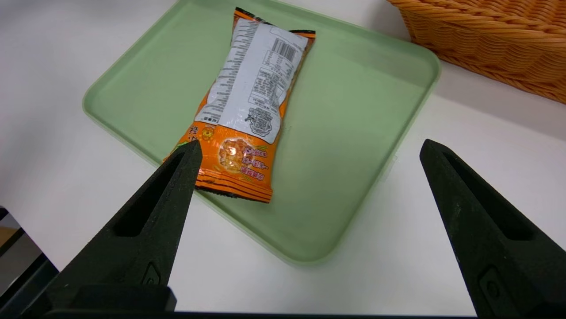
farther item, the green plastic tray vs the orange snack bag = green plastic tray
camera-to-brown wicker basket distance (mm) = 225
